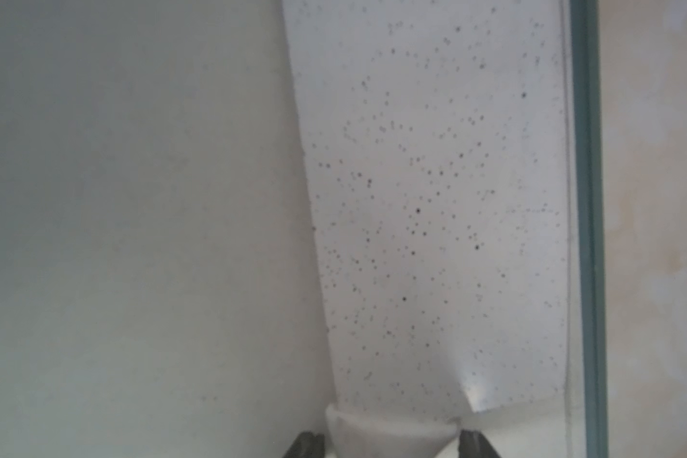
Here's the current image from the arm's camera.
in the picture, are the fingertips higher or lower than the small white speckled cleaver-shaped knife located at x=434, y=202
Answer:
Lower
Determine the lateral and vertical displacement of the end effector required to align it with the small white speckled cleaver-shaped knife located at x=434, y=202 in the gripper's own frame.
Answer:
Right by 1.6 cm, up by 5.9 cm
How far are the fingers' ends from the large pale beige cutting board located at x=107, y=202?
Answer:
Approximately 9.0 cm
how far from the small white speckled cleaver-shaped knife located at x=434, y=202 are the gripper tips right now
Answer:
Approximately 6.4 cm
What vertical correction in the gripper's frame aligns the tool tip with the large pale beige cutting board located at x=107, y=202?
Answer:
Up by 6.1 cm
